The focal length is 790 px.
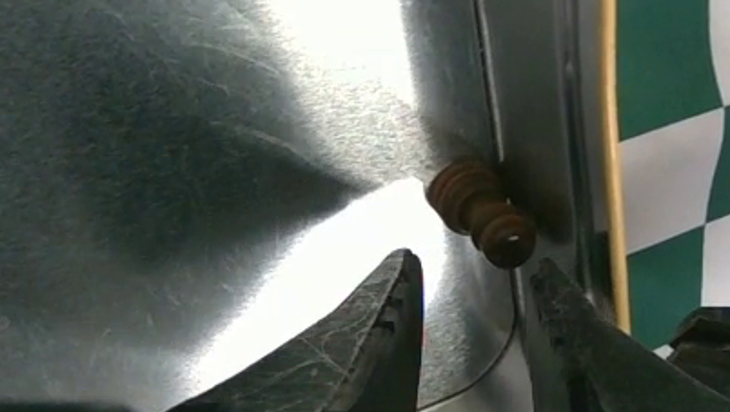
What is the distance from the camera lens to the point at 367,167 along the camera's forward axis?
0.166 metres

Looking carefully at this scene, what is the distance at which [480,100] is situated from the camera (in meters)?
0.167

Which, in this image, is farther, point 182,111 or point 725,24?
point 725,24

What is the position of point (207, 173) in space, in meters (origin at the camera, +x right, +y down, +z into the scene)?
(-0.029, -0.006, 0.156)

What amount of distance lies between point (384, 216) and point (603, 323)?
2.96 inches

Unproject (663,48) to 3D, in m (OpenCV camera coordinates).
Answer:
(0.071, -0.037, 0.177)

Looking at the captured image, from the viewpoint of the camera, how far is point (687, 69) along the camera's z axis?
0.595 feet

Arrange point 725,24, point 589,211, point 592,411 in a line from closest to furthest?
point 592,411 < point 589,211 < point 725,24

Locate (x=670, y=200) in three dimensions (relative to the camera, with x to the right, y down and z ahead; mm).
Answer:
(80, -1, 197)

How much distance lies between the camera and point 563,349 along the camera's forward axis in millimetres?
95

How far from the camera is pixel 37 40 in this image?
13.8 cm

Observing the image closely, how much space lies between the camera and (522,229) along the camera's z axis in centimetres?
14.9

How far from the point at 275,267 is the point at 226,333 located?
0.69 inches

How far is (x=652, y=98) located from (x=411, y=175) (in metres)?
0.063

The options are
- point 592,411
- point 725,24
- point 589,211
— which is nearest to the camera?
point 592,411

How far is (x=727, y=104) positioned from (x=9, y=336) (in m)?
0.169

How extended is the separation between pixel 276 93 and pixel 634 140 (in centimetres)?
8.8

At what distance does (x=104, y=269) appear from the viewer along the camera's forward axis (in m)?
0.158

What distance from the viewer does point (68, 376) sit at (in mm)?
165

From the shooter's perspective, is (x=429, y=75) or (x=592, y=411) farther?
(x=429, y=75)

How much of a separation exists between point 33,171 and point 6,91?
0.015 metres

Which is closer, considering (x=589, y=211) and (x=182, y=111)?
(x=589, y=211)

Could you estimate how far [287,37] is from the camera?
149 millimetres
